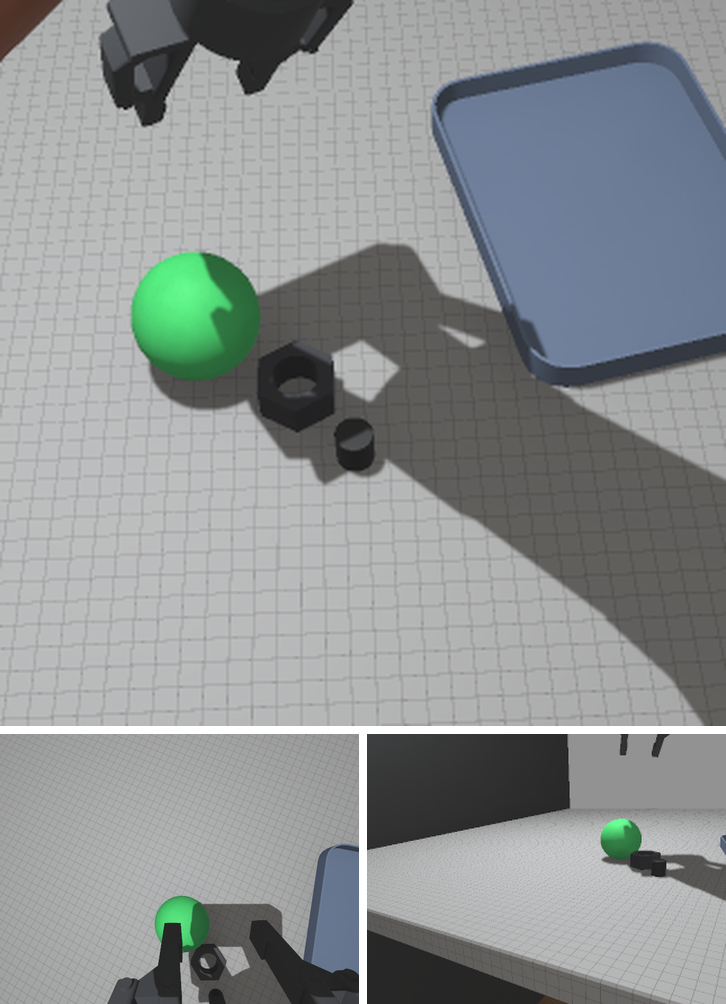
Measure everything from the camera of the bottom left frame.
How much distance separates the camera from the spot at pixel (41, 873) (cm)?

~30.3 centimetres

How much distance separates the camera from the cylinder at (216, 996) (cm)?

~24.0 centimetres

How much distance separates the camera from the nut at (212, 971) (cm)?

~25.1 centimetres

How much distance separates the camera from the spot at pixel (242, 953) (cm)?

~26.5 centimetres

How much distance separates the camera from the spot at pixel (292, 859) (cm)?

~27.8 centimetres

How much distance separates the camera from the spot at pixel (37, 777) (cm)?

~32.9 centimetres

